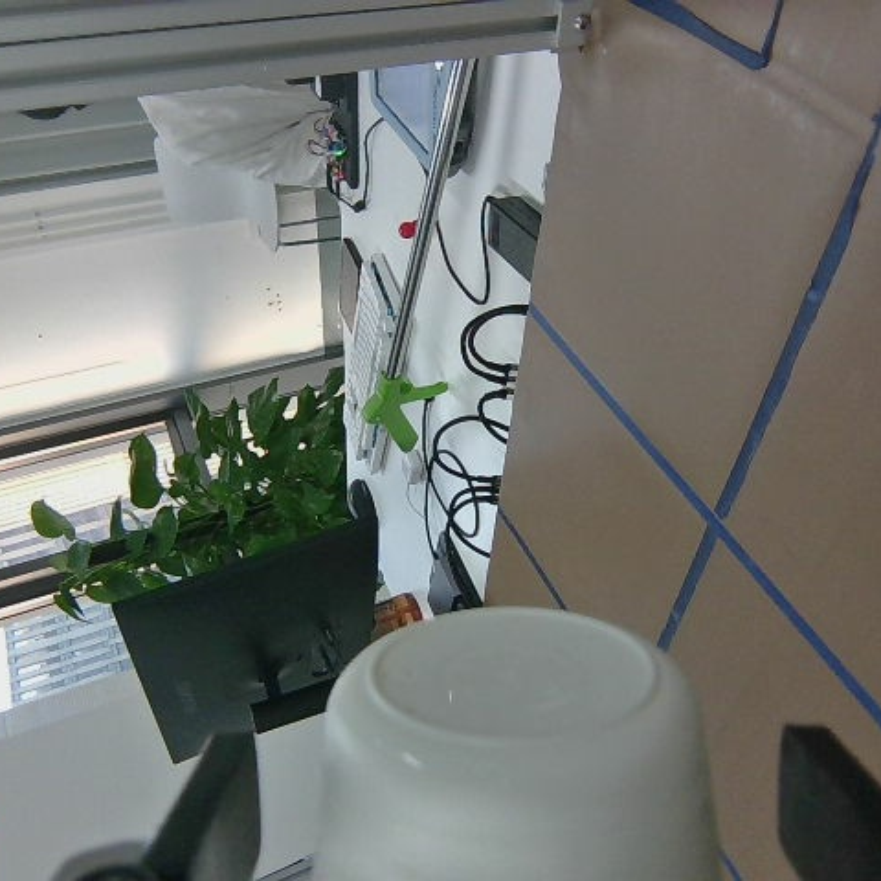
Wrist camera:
The gripper, to aim squarely at the IKEA cup at [514, 722], must move in the image up.
